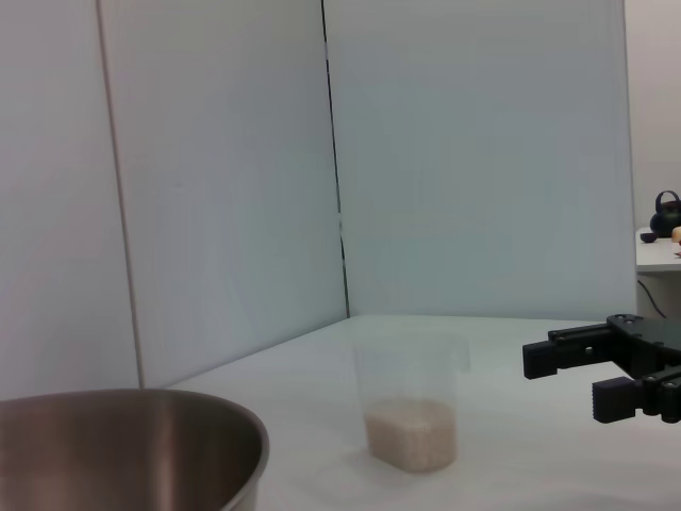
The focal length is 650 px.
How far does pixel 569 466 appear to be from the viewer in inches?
15.59

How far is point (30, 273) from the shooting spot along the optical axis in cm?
53.6

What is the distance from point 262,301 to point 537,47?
0.42 m

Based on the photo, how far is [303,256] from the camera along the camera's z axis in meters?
0.83

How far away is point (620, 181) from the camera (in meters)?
0.70

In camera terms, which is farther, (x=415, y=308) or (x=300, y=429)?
(x=415, y=308)

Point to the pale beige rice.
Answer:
(413,432)

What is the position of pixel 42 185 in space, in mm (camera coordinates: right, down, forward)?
(-240, -60, 540)

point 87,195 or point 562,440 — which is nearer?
point 562,440

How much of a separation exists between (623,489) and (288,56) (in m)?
0.60

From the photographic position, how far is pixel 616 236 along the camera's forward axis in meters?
0.71

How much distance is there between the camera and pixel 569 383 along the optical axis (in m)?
0.55

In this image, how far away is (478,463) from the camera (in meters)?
0.41

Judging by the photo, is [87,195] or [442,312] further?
[442,312]

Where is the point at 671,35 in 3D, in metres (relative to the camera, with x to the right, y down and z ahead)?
(0.939, -0.618, 1.813)

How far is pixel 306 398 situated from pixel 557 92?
1.420 ft

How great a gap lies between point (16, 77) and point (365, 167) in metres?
0.45

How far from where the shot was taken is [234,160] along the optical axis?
71.8 cm
